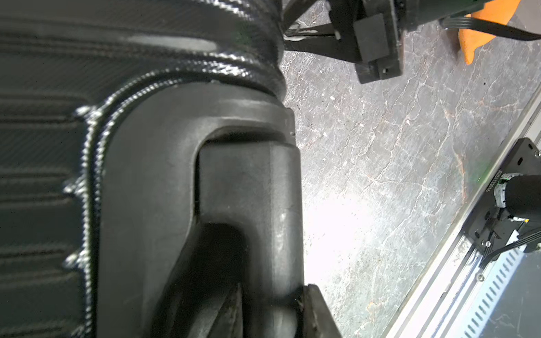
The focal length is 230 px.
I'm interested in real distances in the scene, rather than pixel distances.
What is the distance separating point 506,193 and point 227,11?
477 mm

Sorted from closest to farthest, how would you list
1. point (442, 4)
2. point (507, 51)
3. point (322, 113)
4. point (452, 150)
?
point (442, 4) → point (322, 113) → point (452, 150) → point (507, 51)

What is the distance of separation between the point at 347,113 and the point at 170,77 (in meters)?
0.295

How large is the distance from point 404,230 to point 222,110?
1.151 feet

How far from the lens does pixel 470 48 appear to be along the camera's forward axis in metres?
0.355

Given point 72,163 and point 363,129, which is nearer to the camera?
point 72,163

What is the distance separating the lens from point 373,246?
320 mm

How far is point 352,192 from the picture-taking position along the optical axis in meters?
0.319

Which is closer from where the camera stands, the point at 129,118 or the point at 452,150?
the point at 129,118

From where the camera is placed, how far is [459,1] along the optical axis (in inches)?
5.04

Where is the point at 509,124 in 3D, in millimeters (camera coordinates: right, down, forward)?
(408, -70, 388)

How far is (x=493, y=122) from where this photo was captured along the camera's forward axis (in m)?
0.381

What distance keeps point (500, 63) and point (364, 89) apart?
0.894ft

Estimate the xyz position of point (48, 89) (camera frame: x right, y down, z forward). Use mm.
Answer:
(-59, -19, 62)

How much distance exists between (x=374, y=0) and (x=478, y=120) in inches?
15.25

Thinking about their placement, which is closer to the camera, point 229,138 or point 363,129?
point 229,138

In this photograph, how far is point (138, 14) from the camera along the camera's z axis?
67mm

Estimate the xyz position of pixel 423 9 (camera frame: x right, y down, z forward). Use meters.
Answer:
(0.088, -0.085, 0.132)

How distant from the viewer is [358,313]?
309 mm

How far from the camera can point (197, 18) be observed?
0.235ft

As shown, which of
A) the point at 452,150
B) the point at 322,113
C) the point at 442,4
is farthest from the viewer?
the point at 452,150

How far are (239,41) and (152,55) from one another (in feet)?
0.089

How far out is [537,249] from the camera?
0.367 metres
